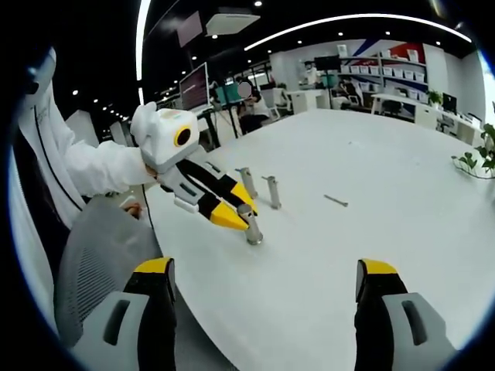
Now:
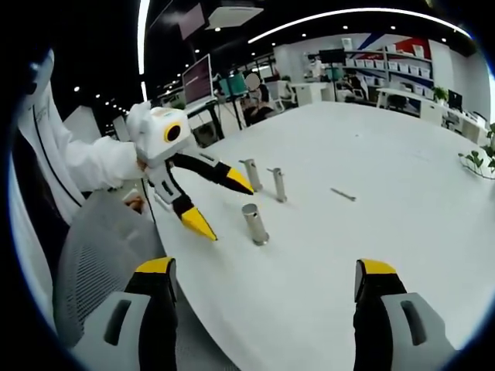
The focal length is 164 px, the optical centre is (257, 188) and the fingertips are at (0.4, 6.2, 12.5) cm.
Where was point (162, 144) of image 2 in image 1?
[171, 149]
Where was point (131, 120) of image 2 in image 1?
[137, 122]
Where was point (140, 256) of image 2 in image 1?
[138, 260]
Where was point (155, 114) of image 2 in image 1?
[164, 116]
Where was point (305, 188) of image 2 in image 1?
[299, 195]
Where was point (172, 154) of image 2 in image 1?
[180, 159]
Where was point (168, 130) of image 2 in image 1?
[178, 133]
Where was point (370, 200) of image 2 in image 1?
[364, 205]
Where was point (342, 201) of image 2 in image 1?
[336, 207]
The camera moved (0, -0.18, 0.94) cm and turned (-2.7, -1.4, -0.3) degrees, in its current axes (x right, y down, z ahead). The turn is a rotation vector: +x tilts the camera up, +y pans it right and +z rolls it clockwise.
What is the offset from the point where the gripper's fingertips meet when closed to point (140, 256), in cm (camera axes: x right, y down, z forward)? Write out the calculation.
Match in image 1: (138, 260)
Lens distortion: too large to triangulate
Estimated depth ≈ 20.8 cm
Right of the camera ≈ -20.0 cm
Down from the camera ≈ 11.6 cm
Offset = (right, down, depth) − fingertips = (-20.0, 11.6, 20.8) − (0.4, 6.2, 12.5) = (-20.4, 5.4, 8.3) cm
Between the fingers? no
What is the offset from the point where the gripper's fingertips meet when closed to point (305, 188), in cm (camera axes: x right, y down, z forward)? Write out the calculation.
Match in image 1: (299, 195)
Lens distortion: small
Corrected for the turn = (299, 195) rotated by (2.7, 1.4, 0.3) degrees = (303, 188)
Parallax in x = 303 − 305 = -2 px, too small to triangulate
Estimated depth ≈ 30.3 cm
Right of the camera = (x − centre x) × depth / focal length = (305 − 257) × 30.3 / 164 = 8.9 cm
Down from the camera = (y − centre y) × depth / focal length = (188 − 188) × 30.3 / 164 = 0.0 cm
Offset = (right, down, depth) − fingertips = (8.9, 0.0, 30.3) − (0.4, 6.2, 12.5) = (8.5, -6.2, 17.8) cm
Between the fingers? no
